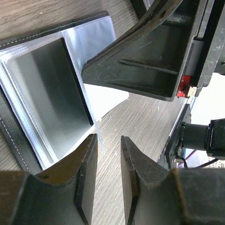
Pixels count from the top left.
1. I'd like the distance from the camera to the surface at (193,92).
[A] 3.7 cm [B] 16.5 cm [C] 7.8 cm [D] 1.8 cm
B
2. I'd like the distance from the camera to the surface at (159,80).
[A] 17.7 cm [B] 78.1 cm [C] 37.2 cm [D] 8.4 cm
A
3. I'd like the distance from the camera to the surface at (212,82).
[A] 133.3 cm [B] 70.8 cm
B
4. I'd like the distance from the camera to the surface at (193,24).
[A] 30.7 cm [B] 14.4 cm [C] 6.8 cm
B
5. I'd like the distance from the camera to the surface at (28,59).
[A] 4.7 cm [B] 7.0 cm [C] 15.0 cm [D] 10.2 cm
C
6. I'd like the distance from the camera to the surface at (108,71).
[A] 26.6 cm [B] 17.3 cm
B
